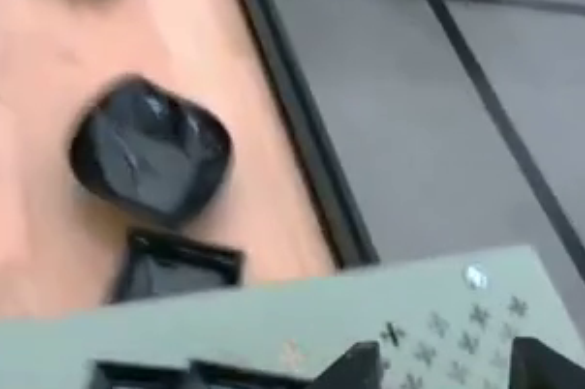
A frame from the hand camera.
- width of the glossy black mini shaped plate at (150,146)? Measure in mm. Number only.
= 81
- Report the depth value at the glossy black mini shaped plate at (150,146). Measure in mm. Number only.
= 350
